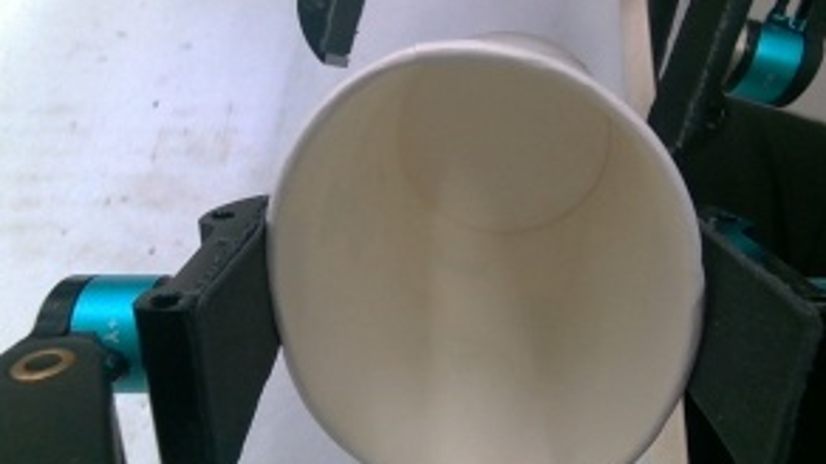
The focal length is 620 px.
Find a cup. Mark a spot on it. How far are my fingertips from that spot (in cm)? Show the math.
Where the fingertips would meet: pixel (465, 272), depth ≈ 11.4 cm
Cup: pixel (479, 275), depth ≈ 14.8 cm
Forward = object depth - fingertip depth = 14.8 - 11.4 = 3.4 cm
Right of the fingertips ≈ 0.6 cm
Down from the fingertips ≈ 0.3 cm
Total distance = √(forward² + right² + down²) = √(3.4² + 0.6² + 0.3²) = 3.5 cm
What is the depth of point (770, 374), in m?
0.076
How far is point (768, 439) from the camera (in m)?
0.076
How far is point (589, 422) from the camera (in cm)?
10.0
